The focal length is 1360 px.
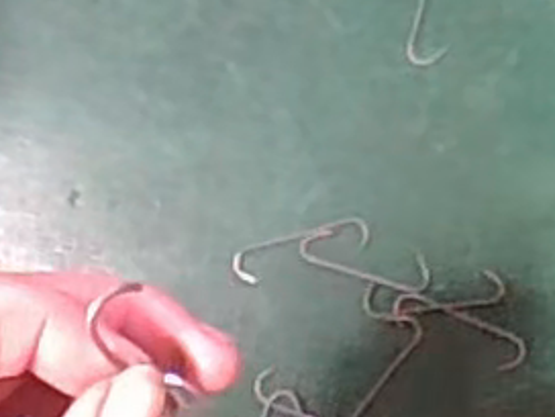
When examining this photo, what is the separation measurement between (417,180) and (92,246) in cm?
10.6

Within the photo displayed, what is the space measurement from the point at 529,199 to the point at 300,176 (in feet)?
0.236

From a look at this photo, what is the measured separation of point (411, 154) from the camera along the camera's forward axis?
0.428 metres

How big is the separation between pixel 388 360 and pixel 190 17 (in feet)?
0.420

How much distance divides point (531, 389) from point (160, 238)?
0.413ft

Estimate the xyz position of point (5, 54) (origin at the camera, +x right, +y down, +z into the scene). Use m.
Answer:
(-0.089, -0.050, 0.450)

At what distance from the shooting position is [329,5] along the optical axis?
1.436 ft

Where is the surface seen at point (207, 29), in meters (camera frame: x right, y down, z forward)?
(-0.023, -0.058, 0.443)

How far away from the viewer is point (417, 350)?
41.9 centimetres

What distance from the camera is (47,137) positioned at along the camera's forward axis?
0.446m

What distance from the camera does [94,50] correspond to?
0.447 m

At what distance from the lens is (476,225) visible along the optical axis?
0.421 m

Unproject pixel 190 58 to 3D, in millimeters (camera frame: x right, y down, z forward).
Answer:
(-28, -48, 443)

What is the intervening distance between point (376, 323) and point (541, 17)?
10.9 centimetres

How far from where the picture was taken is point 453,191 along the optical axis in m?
0.424

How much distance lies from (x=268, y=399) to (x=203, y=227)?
5.8cm

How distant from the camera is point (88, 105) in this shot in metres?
0.445

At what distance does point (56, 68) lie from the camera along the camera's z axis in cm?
44.8
